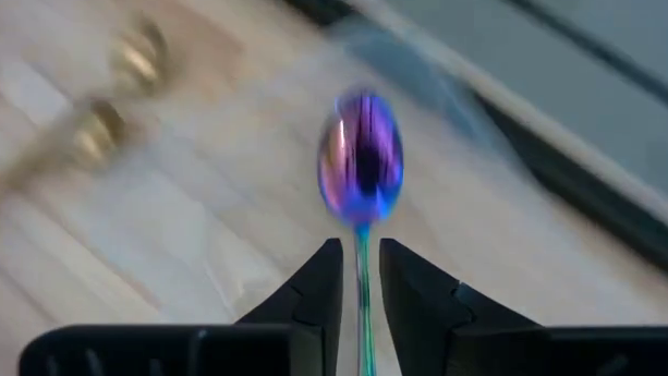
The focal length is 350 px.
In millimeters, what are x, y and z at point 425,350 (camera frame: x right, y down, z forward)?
(18, 32, 70)

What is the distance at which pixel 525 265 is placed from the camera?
0.656 feet

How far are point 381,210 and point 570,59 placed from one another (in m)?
0.180

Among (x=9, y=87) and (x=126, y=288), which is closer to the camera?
(x=126, y=288)

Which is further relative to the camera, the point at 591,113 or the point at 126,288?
the point at 591,113

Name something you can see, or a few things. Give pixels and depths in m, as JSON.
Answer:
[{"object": "purple spoon", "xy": [361, 156], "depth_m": 0.153}]

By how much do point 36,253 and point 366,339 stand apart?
0.601 ft

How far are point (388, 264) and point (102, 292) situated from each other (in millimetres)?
169

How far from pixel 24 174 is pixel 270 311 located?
0.701 feet

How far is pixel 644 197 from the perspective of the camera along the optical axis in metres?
0.210

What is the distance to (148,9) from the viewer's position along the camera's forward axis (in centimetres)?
22.5

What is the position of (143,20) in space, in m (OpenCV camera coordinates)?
(-0.122, -0.107, 0.224)

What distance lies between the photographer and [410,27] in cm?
22.9

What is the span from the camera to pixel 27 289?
0.183 m

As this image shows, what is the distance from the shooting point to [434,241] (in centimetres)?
20.0

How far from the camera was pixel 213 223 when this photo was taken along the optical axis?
19.6 centimetres

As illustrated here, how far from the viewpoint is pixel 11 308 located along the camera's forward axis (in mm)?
181
